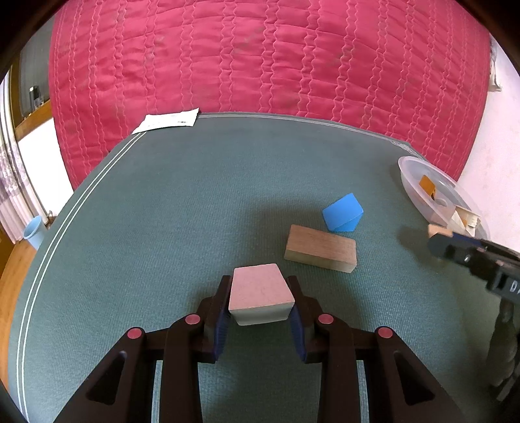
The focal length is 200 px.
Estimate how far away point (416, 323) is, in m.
0.118
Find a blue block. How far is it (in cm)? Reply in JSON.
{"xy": [342, 216], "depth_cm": 18.1}
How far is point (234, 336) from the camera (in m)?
0.113
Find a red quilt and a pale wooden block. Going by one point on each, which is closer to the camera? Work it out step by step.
Red quilt: pixel (269, 63), depth ~ 36.1 cm
Pale wooden block: pixel (260, 297), depth ~ 9.5 cm
Comparison: 9.5 < 36.1
Closer: pale wooden block
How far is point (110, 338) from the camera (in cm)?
9.5
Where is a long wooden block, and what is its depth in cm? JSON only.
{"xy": [313, 247], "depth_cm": 15.2}
